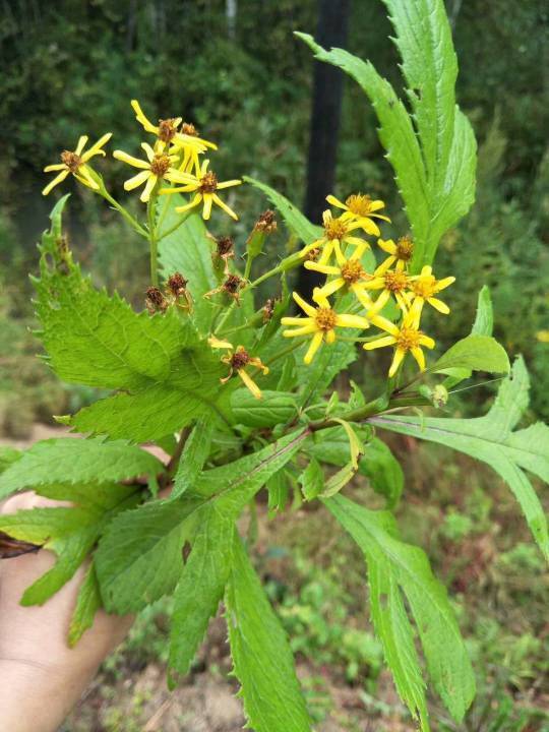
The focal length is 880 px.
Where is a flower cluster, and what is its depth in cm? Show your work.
Position in the image: (156, 165)
Opposite edges: (46, 167), (241, 181)
Size in pixels = √((241 - 46)² + (181 - 167)²) = 196 px
Real size ≈ 6.9 cm
Depth = focal length · real size / size in pixels = 880 · 6.9 / 196 = 31.0 cm
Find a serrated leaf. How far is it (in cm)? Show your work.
Position in the image: (219, 542)
Opposite edges: (170, 664), (294, 432)
Size in pixels = √((294 - 170)² + (664 - 432)²) = 263 px
Real size ≈ 9.6 cm
Depth = focal length · real size / size in pixels = 880 · 9.6 / 263 = 32.1 cm
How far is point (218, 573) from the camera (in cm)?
32.0
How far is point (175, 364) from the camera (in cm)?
28.5
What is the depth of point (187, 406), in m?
0.305
